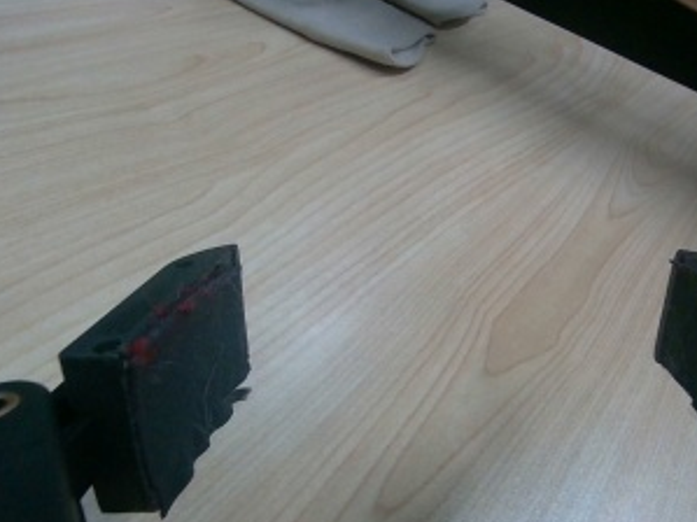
Give the depth of pixel column 106, row 61 relative to the camera. No need to be exact. Answer: 27 centimetres.
Can you tell how far pixel column 404, row 271 is from the camera? No need to be exact. Answer: 19 centimetres.
please estimate depth for pixel column 61, row 278
No need to be exact. Answer: 17 centimetres.
Length of the straight line joining pixel column 61, row 278 and pixel column 106, row 61? No need to be exact. Answer: 15 centimetres.
What depth does the camera see pixel column 646, row 96 at? No need to be exact. Answer: 36 centimetres.
Depth comparison between pixel column 560, row 194 and pixel column 523, row 315: which is farther? Answer: Pixel column 560, row 194.
